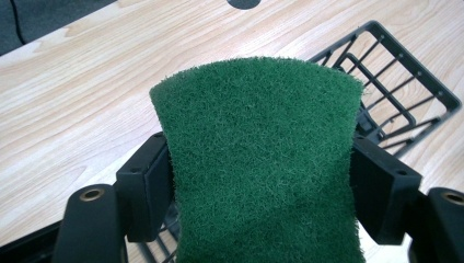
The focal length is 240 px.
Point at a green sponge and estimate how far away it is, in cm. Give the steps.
Pixel: (256, 113)
Edges: (172, 161), (348, 159)
Span in pixels = sqrt((348 - 172)^2 + (161 - 159)^2) = 176 px
Physical span: about 5.8 cm
Depth = focal length * physical span / span in pixels = 240 * 5.8 / 176 = 7.9 cm
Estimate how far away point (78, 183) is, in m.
0.24
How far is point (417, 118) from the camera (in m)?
0.28
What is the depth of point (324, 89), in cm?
7.3
